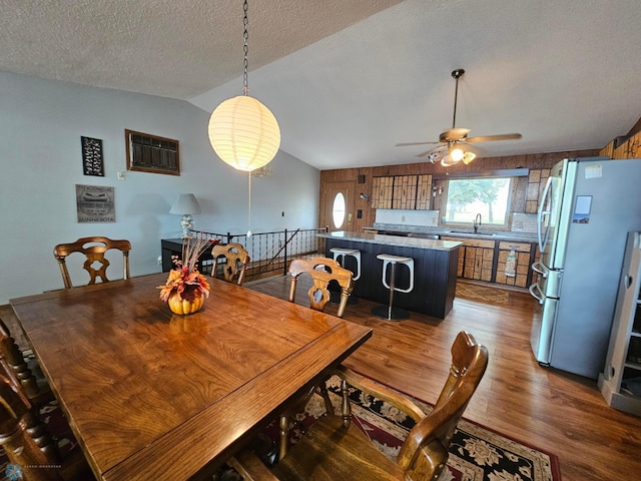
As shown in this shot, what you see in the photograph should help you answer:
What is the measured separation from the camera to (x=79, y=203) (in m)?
3.64

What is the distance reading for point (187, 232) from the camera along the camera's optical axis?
14.7 feet

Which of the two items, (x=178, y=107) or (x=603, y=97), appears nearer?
(x=603, y=97)

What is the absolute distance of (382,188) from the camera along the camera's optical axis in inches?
248

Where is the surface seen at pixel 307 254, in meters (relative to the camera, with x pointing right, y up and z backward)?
(-0.34, -0.37, -7.35)

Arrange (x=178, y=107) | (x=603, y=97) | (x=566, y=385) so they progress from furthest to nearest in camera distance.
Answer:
1. (x=178, y=107)
2. (x=603, y=97)
3. (x=566, y=385)

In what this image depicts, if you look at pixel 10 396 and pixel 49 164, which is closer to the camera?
pixel 10 396

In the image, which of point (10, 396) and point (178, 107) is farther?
point (178, 107)

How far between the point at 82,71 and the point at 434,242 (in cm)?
464

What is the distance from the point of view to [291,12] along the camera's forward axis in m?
2.25

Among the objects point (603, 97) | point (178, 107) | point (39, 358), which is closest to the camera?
point (39, 358)

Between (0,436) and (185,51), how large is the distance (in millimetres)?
3339

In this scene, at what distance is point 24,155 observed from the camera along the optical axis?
323 centimetres

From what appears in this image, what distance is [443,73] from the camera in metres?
2.96

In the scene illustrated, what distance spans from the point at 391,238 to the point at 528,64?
2295 millimetres

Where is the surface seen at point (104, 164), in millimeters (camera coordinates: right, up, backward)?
(-3090, 1083, -3820)

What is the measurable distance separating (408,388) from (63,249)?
2750 millimetres

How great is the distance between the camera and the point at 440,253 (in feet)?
10.6

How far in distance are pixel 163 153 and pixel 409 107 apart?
12.8 ft

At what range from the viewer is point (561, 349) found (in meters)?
2.22

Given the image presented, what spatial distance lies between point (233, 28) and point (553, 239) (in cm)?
332

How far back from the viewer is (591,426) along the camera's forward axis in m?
1.69

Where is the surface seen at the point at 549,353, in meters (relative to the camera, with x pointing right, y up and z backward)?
(1.95, -0.96, -2.28)
